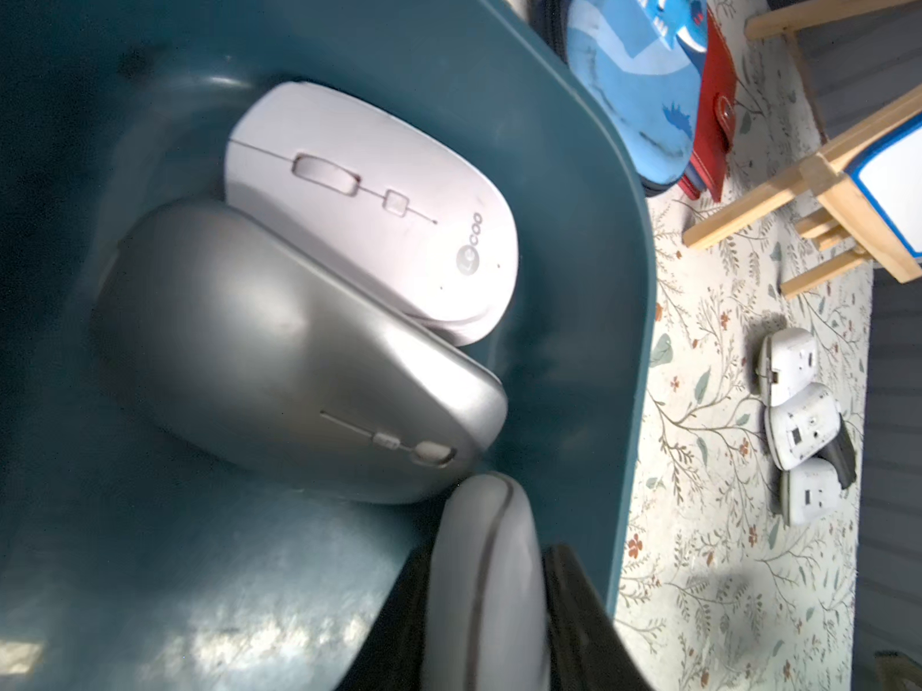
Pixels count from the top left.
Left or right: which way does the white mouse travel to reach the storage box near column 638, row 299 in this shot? right
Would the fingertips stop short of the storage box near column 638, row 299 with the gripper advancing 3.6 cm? yep
